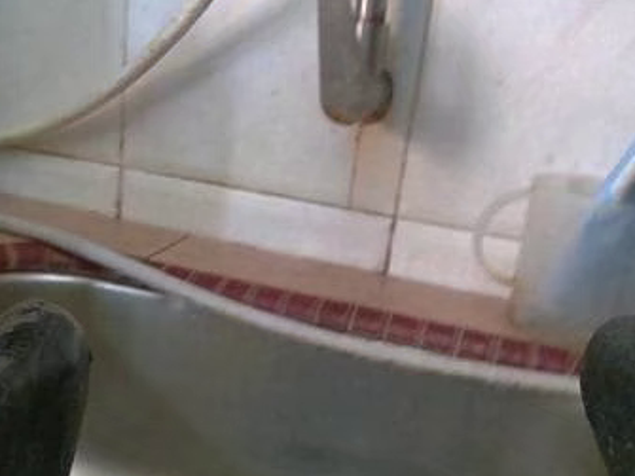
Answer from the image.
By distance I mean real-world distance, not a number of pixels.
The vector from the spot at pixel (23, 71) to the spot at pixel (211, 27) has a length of 141 mm.
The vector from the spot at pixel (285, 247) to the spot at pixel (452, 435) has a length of 167 mm.
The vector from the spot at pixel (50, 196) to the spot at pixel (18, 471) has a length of 490 mm.
